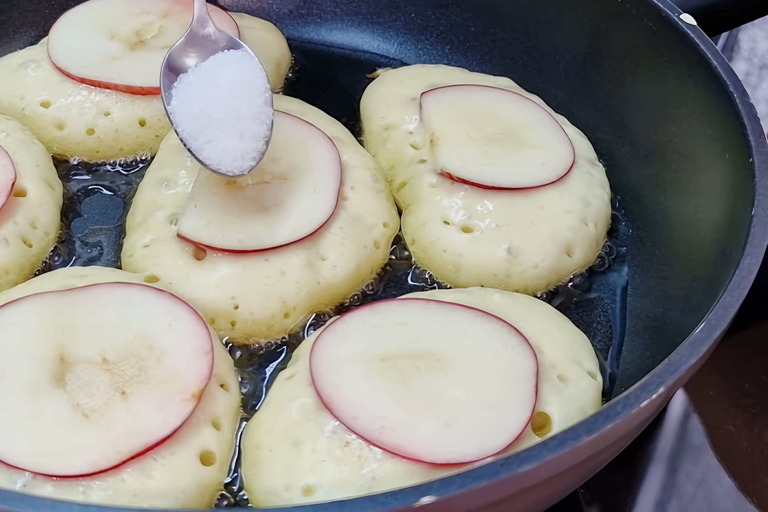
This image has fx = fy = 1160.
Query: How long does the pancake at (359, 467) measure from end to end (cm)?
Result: 10 cm
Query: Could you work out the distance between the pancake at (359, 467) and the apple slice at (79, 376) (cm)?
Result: 8 cm
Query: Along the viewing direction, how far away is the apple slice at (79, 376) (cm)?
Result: 31 cm
